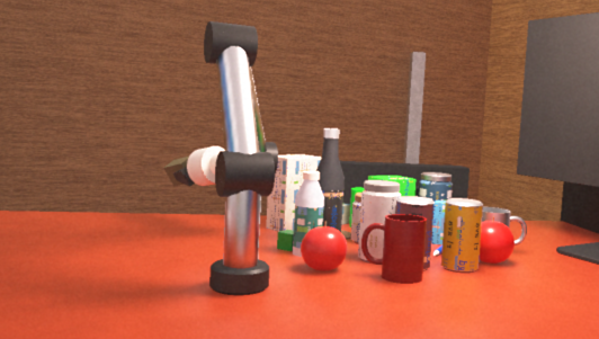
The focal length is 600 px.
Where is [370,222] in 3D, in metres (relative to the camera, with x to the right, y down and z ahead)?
(0.126, 0.093, 1.055)

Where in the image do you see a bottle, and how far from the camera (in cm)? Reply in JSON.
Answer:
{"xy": [307, 208], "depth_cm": 108.8}

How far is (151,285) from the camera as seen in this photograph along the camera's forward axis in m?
0.903

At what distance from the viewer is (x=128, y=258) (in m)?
1.050

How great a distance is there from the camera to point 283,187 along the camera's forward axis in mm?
1296

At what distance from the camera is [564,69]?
126.9 cm

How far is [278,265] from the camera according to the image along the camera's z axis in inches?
40.80

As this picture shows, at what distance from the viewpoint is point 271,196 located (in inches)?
52.21

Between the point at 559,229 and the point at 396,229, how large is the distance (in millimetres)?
733

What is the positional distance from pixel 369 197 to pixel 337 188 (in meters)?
0.110

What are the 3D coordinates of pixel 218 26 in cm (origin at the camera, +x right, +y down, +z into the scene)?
(-12.3, -22.1, 94.5)

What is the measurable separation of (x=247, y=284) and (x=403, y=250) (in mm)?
252

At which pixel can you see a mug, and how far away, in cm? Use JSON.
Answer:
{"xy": [400, 248], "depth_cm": 94.3}

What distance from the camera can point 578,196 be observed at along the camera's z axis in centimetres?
152.2

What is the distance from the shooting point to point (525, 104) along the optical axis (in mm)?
1371

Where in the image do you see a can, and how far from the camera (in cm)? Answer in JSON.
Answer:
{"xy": [462, 234], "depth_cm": 101.2}
